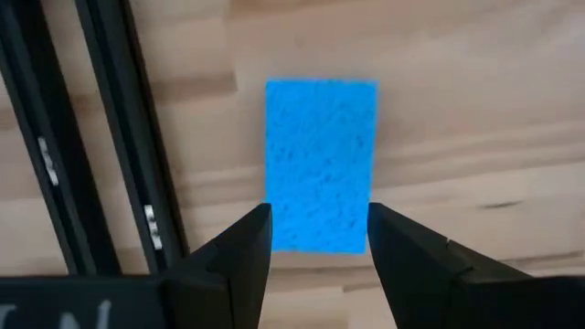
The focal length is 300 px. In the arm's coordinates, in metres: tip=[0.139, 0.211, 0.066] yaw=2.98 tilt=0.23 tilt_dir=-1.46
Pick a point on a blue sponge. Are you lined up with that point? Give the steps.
Blue sponge: pixel (320, 110)
Going straight down, the gripper lands at: (319, 185)
Offset right in the image ≈ 0.000 m
Offset up in the image ≈ 0.044 m
Image right, in the arm's axes = (cos(yaw), sin(yaw)) = (cos(2.98), sin(2.98)) = (-0.987, 0.161)
Image up, in the arm's axes = (-sin(yaw), cos(yaw)) = (-0.161, -0.987)
Move = offset right × image right + offset up × image up = 0.000 × (-0.987, 0.161) + 0.044 × (-0.161, -0.987) = (-0.007, -0.043) m
Target = tip + move = (0.139, 0.211) + (-0.007, -0.043) = (0.132, 0.168) m
Distance to move = √((-0.007)² + (-0.043)²) = 0.044 m
Lined up (within 0.02 m)? 0.044 ≥ 0.02, so no
